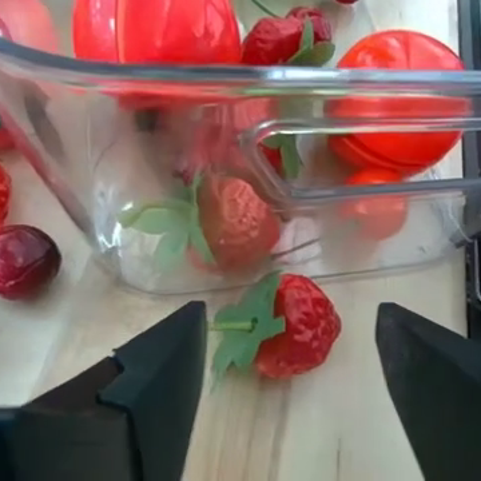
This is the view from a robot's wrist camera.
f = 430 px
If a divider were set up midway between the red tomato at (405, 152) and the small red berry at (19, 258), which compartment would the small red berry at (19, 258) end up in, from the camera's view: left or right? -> left
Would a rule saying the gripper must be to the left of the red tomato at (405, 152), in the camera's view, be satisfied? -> yes
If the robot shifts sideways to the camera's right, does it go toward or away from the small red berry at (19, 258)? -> away from
